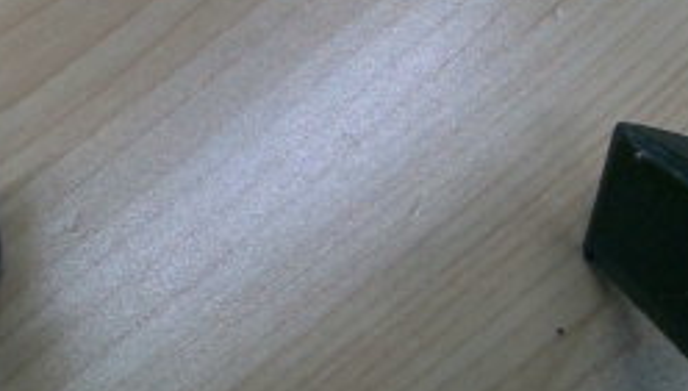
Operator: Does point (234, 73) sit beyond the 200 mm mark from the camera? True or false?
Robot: false
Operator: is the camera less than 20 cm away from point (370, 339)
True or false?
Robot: true
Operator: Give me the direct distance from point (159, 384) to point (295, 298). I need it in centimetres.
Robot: 2.4 cm
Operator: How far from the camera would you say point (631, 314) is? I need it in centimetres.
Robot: 10.5 cm
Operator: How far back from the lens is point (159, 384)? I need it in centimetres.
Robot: 8.9 cm
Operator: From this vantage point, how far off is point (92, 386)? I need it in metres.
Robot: 0.087 m
